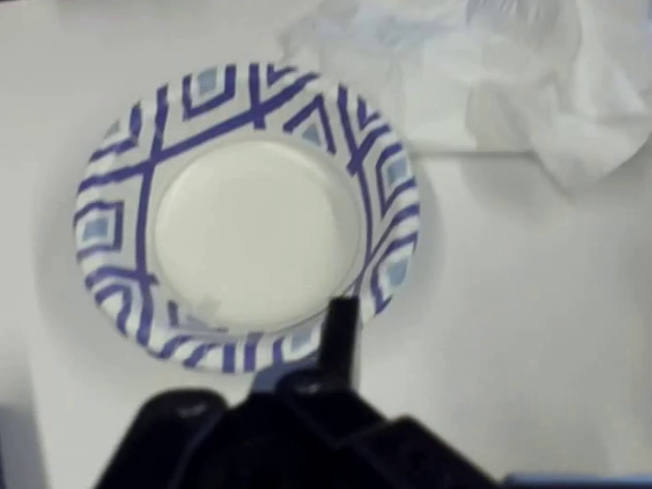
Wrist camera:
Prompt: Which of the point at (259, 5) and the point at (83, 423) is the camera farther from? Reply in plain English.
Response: It would be the point at (259, 5).

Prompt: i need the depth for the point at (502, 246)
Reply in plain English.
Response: That's 33.7 centimetres.

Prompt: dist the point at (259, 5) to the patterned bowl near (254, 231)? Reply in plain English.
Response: My estimate is 14.1 centimetres.

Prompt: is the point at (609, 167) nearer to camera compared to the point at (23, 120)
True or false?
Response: True

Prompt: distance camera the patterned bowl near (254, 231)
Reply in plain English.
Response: Roughly 33.6 centimetres.

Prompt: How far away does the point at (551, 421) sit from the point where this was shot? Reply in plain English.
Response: It's about 30.4 centimetres away.

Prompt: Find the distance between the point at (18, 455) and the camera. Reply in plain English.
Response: Depth: 30.1 centimetres.

